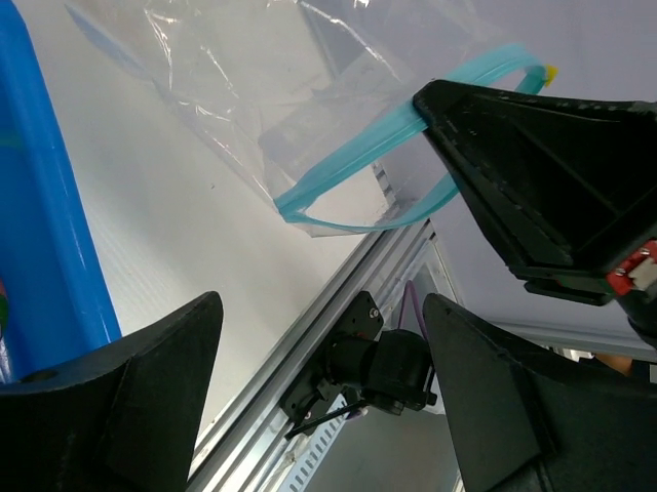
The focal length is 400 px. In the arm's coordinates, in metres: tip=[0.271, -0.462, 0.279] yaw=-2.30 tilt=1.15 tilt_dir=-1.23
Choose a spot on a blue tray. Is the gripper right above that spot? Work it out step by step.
Blue tray: pixel (63, 318)
Going straight down, the gripper lands at: (93, 282)
Offset right in the image ~ -0.045 m
Offset up in the image ~ -0.017 m
Image right, in the arm's axes = (cos(yaw), sin(yaw)) = (cos(-2.30), sin(-2.30)) = (-0.666, -0.746)
Image up, in the arm's axes = (-sin(yaw), cos(yaw)) = (0.746, -0.666)
Move = offset right * image right + offset up * image up = -0.045 * (-0.666, -0.746) + (-0.017) * (0.746, -0.666) = (0.017, 0.045) m
New position = tip + move = (0.271, -0.462) + (0.017, 0.045) = (0.288, -0.417) m
Length of the move = sqrt(0.017**2 + 0.045**2) = 0.048 m
Lined up (within 0.02 m)? 0.048 >= 0.02, so no
